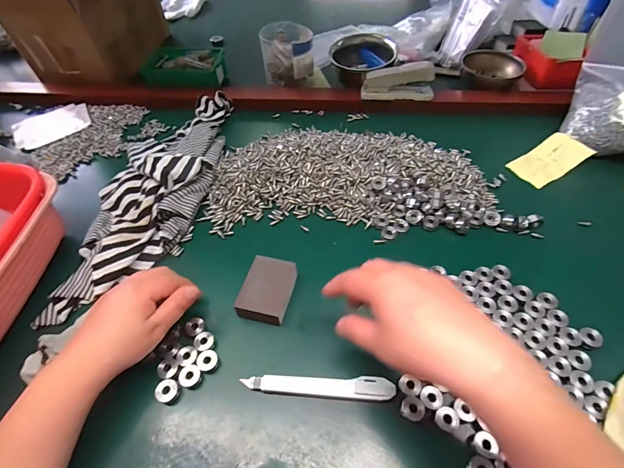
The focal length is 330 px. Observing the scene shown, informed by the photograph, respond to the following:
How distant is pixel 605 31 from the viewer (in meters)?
0.478

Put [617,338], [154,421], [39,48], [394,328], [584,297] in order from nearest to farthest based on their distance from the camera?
[394,328], [154,421], [617,338], [584,297], [39,48]

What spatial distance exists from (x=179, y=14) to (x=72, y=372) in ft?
3.041

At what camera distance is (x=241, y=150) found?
53.0 cm

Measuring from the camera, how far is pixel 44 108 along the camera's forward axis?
0.624m

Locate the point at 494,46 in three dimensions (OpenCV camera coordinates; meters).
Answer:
(0.404, -0.416, 0.725)

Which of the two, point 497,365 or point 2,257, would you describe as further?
point 2,257

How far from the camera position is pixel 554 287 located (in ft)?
1.762

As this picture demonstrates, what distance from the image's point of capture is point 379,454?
28.3 centimetres

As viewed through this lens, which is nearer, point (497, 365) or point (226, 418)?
point (497, 365)

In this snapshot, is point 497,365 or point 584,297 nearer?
point 497,365

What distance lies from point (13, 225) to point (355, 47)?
623mm

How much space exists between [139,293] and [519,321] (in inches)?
14.93

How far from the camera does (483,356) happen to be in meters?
0.190

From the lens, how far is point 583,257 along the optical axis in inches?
20.11

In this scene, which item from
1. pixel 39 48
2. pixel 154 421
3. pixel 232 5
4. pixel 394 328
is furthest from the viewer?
pixel 232 5

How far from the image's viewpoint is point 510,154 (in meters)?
0.520

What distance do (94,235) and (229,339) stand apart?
0.763 feet

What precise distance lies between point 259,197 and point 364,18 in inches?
30.98

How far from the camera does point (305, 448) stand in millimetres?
287

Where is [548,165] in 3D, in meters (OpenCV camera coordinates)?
(0.357, -0.103, 0.494)

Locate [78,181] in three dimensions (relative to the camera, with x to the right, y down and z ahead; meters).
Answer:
(-0.365, -0.081, 0.511)

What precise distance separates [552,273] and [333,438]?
1.542 feet
